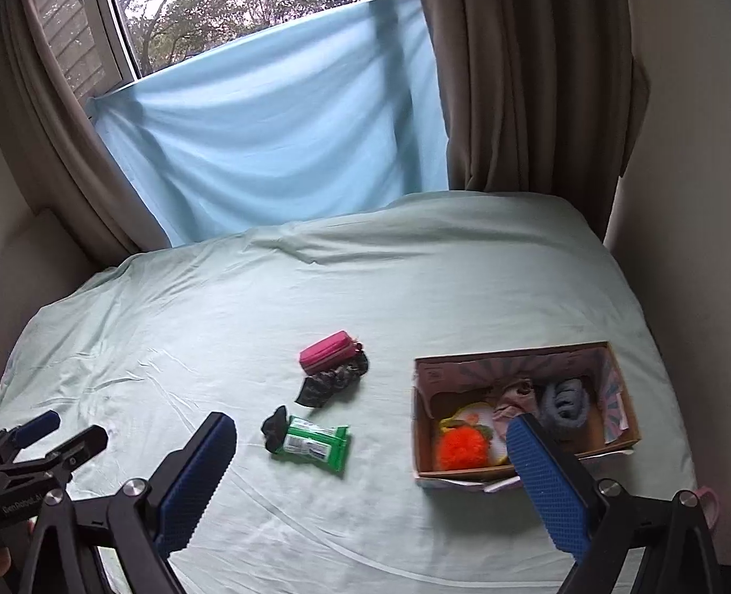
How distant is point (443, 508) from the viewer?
1.193 ft

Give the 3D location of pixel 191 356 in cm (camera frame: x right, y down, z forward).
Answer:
(-37.9, 12.2, 63.5)

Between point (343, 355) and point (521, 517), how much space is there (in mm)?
368

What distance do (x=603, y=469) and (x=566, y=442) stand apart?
0.074 m

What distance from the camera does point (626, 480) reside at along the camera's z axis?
0.979 feet

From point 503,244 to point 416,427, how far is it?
468mm

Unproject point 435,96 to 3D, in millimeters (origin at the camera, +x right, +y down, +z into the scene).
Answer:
(193, -566, 787)

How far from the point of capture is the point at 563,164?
0.749m

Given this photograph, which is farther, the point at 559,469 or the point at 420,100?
the point at 420,100

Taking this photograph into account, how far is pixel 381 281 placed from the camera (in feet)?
2.185

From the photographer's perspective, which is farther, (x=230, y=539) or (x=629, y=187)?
(x=629, y=187)

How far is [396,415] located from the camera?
18.70 inches

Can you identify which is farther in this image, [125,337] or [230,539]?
[125,337]

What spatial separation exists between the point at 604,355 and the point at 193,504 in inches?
19.60

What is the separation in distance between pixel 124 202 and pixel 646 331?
5.036ft

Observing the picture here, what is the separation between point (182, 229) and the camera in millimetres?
1154

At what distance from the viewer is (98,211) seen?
88.5 centimetres

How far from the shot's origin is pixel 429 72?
0.741 meters

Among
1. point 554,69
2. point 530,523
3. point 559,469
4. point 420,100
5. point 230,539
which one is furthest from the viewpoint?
point 420,100

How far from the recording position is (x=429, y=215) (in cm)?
72.9

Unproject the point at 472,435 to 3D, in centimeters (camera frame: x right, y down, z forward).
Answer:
(13.1, 16.7, 36.1)

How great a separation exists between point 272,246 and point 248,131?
416 millimetres

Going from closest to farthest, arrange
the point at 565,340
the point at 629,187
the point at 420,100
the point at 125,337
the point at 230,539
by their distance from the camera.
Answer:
the point at 230,539, the point at 565,340, the point at 629,187, the point at 125,337, the point at 420,100
